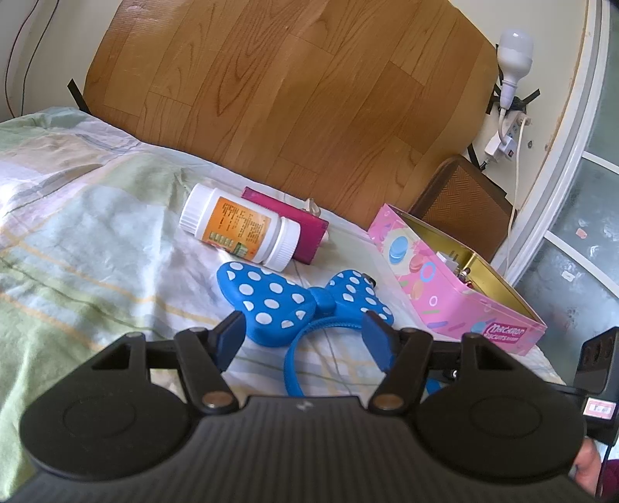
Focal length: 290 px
**When you look at this picture and think about how far things are from the camera, which would you say is nearer, the pink biscuit tin at pixel <450, 308> or the wooden headboard?**
the pink biscuit tin

**Quick check: width of the orange label?**
0.050 m

**how far away is the orange label at pixel <237, 229> from the pink biscuit tin at pixel <450, 308>**
0.260 m

**How far away does the magenta wallet sit from the point where this was shot?**
0.313 m

